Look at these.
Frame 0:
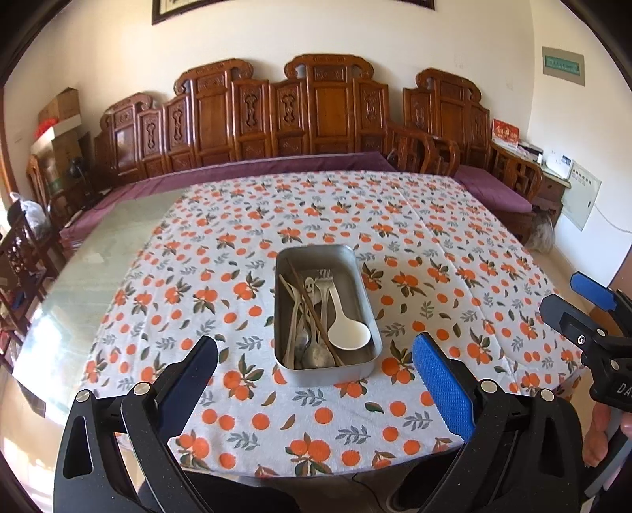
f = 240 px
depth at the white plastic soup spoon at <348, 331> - 31.1 cm
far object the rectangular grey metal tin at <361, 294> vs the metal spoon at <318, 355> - the rectangular grey metal tin
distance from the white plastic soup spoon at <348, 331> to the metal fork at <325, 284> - 8.6 cm
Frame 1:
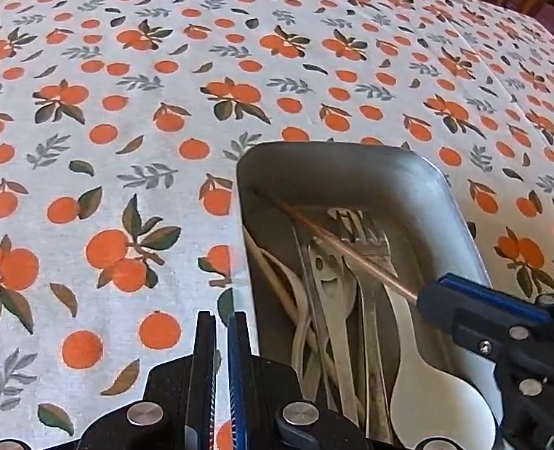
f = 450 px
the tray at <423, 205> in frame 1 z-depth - 26.4 cm
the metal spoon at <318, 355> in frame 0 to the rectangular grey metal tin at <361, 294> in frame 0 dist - 10.6 cm
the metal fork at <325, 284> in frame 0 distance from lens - 36.6 cm
